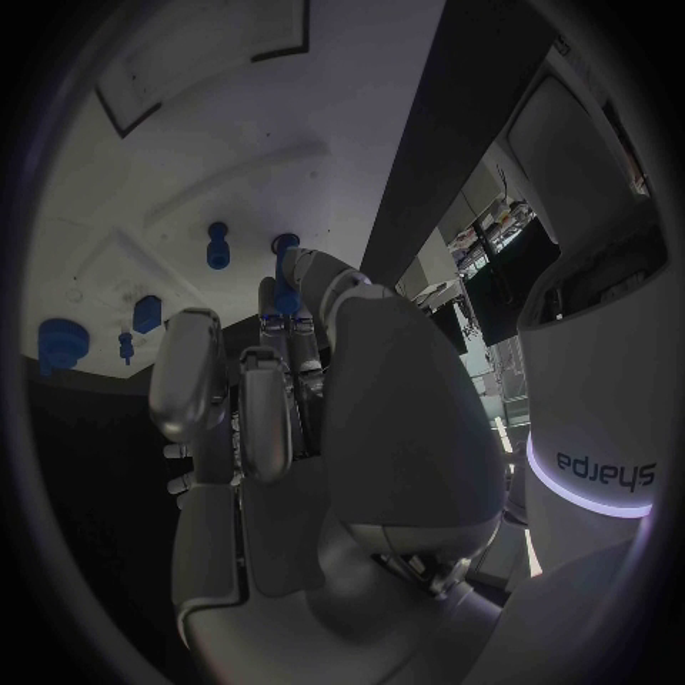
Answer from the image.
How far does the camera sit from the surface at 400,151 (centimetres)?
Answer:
10.4 centimetres
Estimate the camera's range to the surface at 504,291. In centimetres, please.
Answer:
75.7 centimetres
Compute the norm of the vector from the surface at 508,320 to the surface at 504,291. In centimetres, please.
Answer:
12.4 centimetres
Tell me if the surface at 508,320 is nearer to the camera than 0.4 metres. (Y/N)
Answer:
N
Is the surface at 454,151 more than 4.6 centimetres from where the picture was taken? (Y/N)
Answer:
Y
